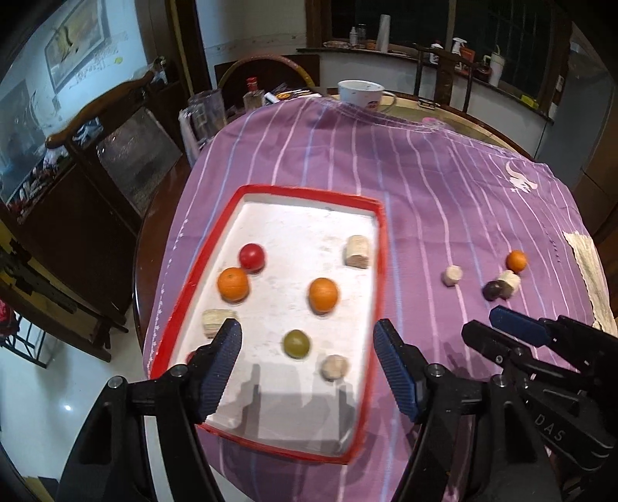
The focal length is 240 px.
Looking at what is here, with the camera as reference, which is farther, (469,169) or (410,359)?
(469,169)

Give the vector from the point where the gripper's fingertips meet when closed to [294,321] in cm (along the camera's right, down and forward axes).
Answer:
(-1.3, 2.8, 10.8)

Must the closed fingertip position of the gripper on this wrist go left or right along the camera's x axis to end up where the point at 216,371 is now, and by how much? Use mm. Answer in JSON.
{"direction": "left", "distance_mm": 36}

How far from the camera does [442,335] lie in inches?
8.66

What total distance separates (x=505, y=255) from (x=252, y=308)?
0.37 meters

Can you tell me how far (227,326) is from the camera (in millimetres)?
107

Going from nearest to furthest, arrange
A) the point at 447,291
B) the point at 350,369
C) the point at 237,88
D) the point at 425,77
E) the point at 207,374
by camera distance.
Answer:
the point at 207,374, the point at 350,369, the point at 447,291, the point at 425,77, the point at 237,88

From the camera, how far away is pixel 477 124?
649mm

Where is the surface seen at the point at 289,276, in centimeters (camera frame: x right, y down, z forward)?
(-2.1, 1.9, 26.9)

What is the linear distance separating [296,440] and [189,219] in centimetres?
31.9

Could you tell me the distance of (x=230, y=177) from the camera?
35.1cm

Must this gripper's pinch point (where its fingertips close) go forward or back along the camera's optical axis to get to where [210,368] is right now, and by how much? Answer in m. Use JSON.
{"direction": "back", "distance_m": 0.054}

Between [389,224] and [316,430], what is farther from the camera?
[389,224]

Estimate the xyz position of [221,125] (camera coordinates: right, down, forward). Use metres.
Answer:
(-0.207, -0.321, 0.476)

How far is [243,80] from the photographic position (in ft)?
4.43

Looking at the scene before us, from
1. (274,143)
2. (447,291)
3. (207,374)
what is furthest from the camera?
(274,143)

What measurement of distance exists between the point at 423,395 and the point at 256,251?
0.738 feet

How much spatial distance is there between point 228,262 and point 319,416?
0.20 metres

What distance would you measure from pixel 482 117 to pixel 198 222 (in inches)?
71.14

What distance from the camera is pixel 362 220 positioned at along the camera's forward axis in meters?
0.31

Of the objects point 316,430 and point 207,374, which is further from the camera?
point 316,430

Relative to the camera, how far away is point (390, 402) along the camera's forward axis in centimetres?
18.8

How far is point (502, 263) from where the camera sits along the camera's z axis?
26.3 centimetres

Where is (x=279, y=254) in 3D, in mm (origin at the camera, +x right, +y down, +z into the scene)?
(-34, -7, 286)

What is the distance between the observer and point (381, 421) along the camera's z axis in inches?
7.01

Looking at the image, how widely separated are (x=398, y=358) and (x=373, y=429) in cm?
15.3

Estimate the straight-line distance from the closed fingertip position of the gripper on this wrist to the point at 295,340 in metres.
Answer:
0.09
